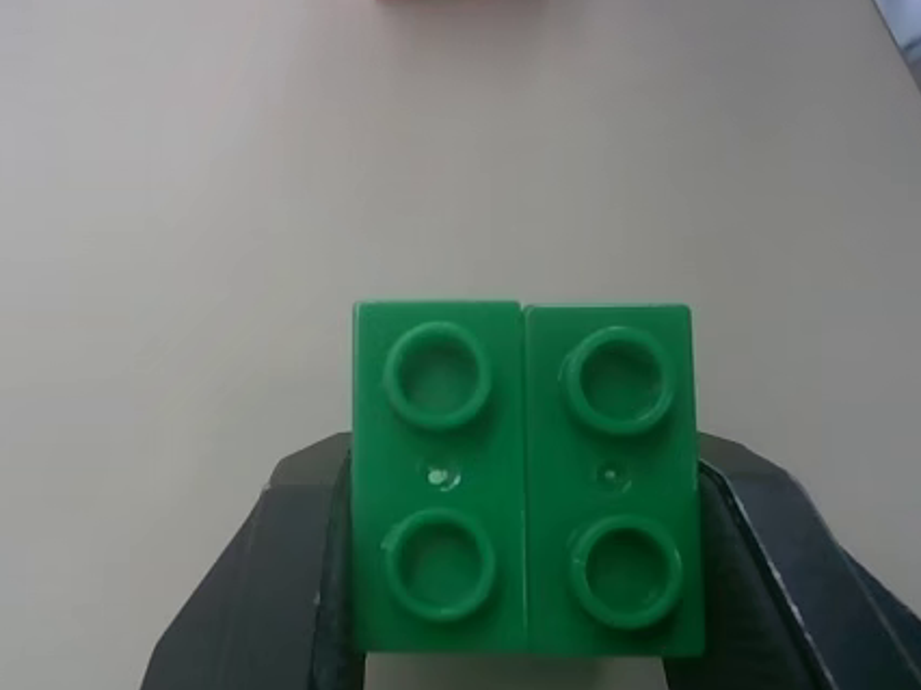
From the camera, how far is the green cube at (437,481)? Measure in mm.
79 mm

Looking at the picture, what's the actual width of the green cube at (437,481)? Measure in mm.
16 mm

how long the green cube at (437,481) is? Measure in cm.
3.3 cm

